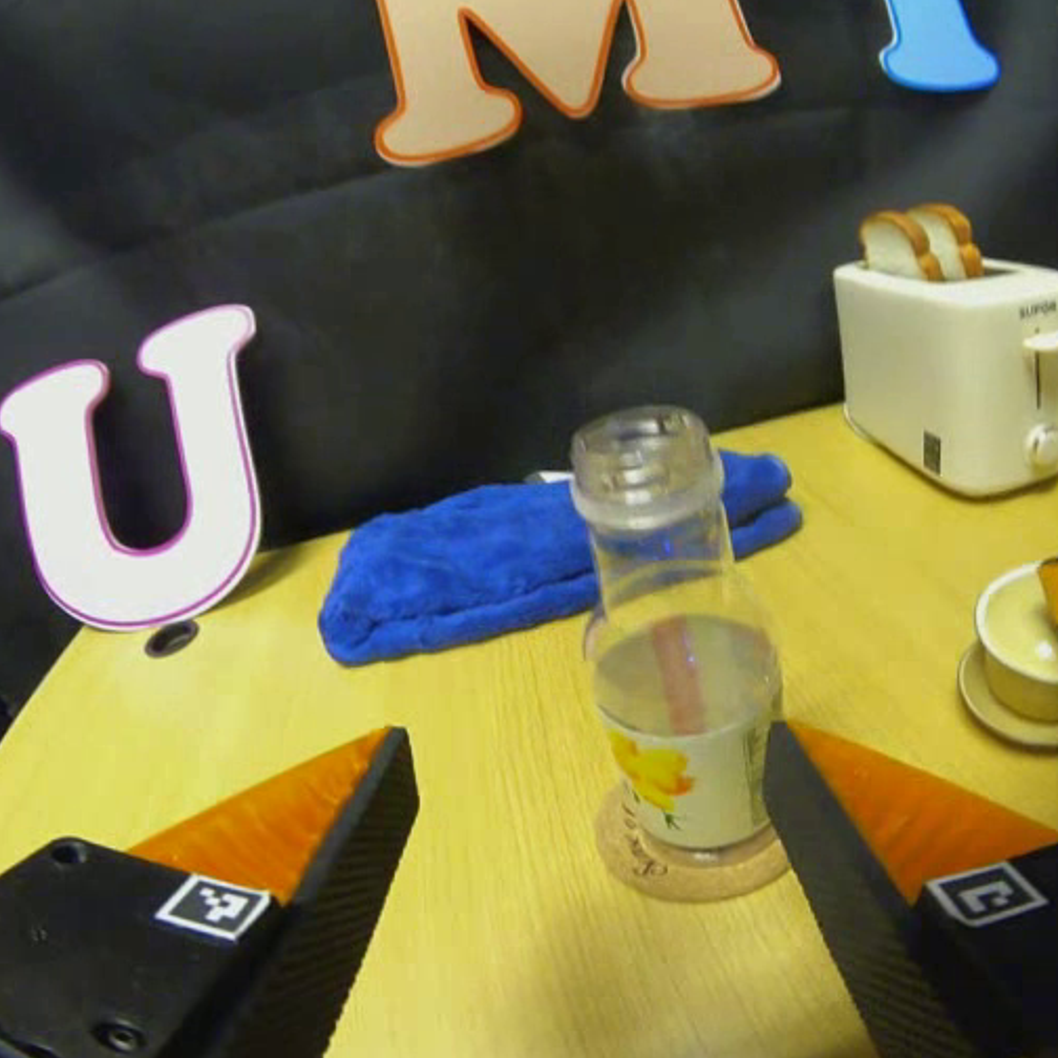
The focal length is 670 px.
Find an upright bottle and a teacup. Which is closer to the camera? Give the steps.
Upright bottle: pixel (681, 647), depth ≈ 15.9 cm
Teacup: pixel (1044, 662), depth ≈ 19.8 cm
Comparison: 15.9 < 19.8
Closer: upright bottle
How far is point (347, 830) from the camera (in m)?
0.09
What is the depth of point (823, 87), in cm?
47.5
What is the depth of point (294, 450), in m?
0.56
